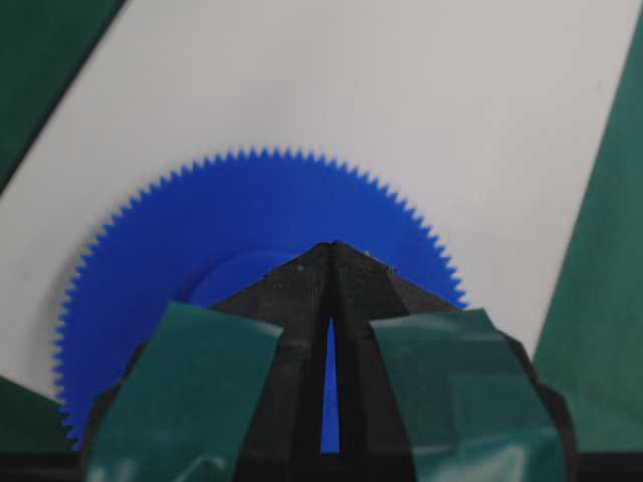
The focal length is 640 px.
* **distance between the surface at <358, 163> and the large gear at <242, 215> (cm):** 5.4
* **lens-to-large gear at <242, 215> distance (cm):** 24.4
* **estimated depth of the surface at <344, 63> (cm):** 27.6
